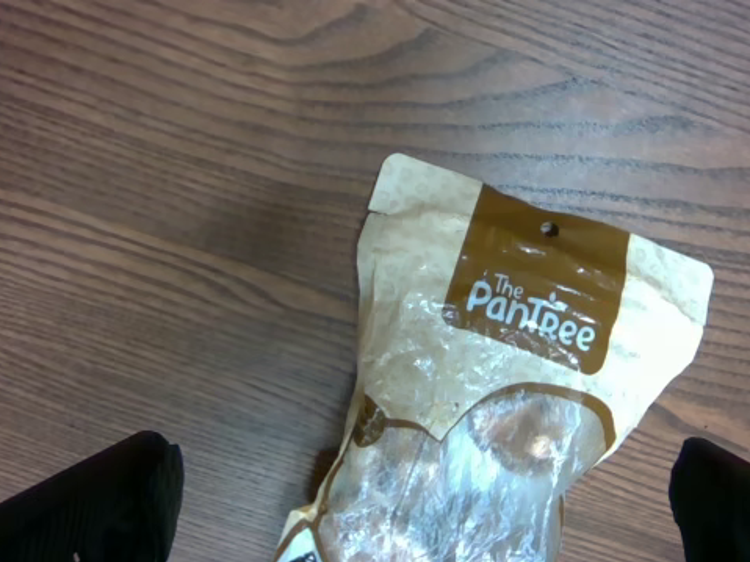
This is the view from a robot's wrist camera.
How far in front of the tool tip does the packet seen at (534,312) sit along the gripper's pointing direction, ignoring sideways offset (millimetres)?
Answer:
109 mm.
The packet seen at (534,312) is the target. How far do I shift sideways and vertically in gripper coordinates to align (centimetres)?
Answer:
Right by 4.8 cm, down by 2.9 cm.
